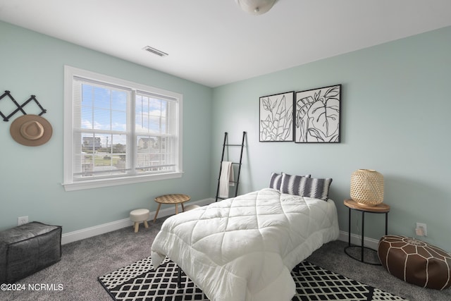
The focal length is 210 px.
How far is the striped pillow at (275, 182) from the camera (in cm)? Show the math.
Edge pixels: (276, 172), (274, 189)
Real size ≈ 25.0 cm
Apparent size = √((276 - 274)² + (189 - 172)²) = 17 px
Distance = focal length · real size / apparent size = 210 · 25.0 / 17 = 308.8 cm
